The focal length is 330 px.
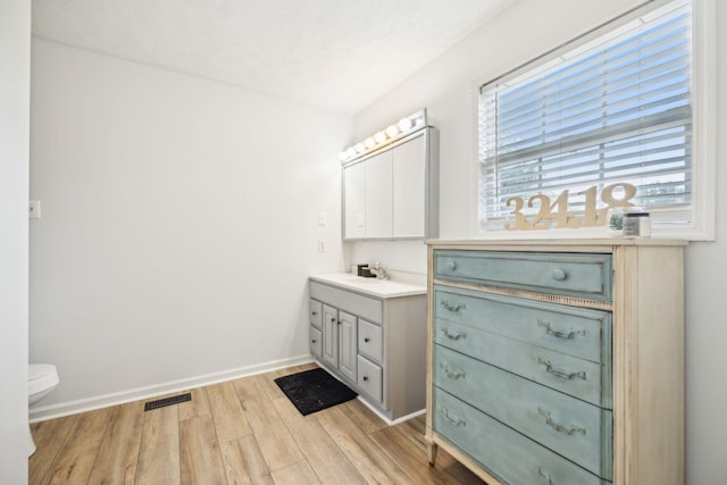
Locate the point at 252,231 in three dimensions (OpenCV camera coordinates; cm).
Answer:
(-95, -10, 288)

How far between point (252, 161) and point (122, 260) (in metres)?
1.23

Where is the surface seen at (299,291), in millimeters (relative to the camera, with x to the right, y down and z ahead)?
(-595, 453, 3100)

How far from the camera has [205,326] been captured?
106 inches

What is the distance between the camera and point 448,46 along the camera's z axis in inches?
88.1

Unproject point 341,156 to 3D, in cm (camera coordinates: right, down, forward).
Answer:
(-22, -85, 330)

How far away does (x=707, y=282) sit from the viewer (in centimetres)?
118

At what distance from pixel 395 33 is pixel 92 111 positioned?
6.95 ft

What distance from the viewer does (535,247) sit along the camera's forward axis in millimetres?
1205

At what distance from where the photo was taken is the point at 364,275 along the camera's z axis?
117 inches

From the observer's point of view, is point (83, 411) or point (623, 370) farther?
point (83, 411)

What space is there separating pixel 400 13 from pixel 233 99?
61.8 inches

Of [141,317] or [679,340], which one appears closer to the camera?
[679,340]

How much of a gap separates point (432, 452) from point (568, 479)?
2.30 ft

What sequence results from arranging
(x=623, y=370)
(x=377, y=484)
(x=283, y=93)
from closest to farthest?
(x=623, y=370) < (x=377, y=484) < (x=283, y=93)

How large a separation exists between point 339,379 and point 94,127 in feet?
8.36

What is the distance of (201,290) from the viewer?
8.78 ft

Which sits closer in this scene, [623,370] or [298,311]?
[623,370]

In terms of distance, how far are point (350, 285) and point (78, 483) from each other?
172 cm

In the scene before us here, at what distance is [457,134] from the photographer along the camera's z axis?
2.20 m

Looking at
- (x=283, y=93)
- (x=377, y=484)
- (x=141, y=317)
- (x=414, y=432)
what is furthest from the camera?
(x=283, y=93)

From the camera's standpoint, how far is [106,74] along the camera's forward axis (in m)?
2.34

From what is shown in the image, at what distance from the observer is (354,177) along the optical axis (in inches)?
123
